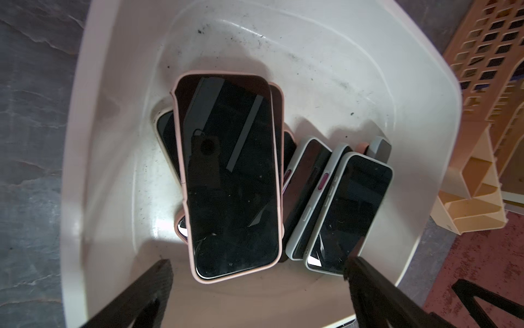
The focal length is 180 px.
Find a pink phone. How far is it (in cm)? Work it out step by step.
Location: (222, 108)
Edges: (220, 71), (241, 275)
Size in the image = √((241 - 220)² + (275 - 71)²) = 205 px
Real size ≈ 15.0 cm
Depth = focal length · real size / size in the image = 180 · 15.0 / 205 = 13.2 cm
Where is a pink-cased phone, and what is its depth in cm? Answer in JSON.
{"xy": [232, 276], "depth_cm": 14.8}
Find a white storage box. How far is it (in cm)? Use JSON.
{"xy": [364, 79], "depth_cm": 23.0}
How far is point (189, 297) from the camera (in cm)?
16.0
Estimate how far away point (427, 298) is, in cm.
58.8
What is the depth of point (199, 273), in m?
0.142
